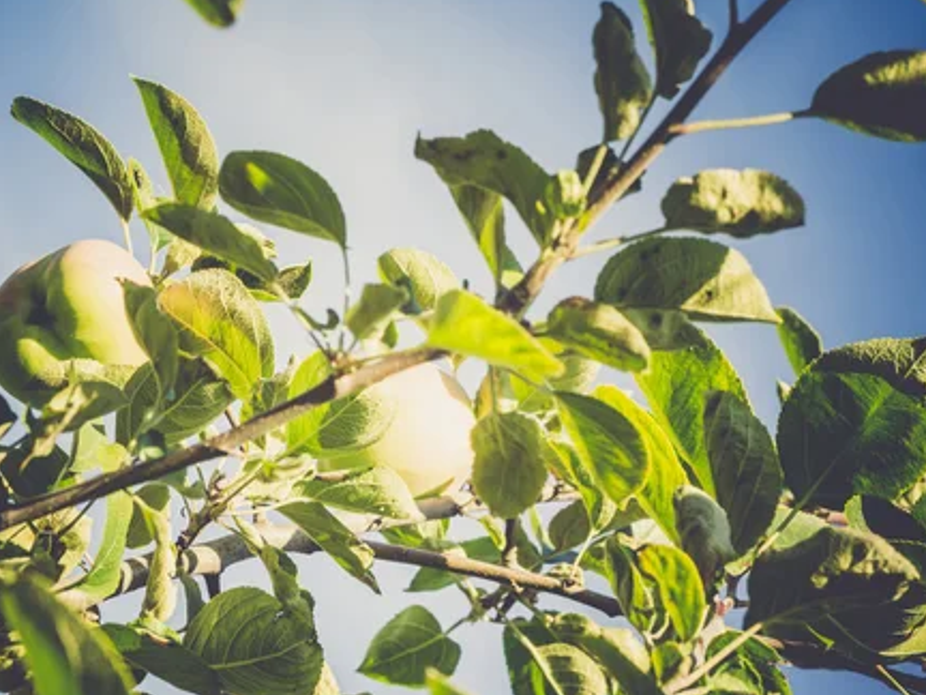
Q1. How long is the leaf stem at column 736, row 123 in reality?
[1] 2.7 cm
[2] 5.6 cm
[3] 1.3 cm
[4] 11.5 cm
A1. 2

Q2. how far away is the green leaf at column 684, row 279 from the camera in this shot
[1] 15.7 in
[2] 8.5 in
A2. 1

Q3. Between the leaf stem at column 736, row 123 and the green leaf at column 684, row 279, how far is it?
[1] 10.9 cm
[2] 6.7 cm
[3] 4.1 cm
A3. 2

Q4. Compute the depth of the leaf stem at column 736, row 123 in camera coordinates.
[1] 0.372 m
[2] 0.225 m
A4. 1

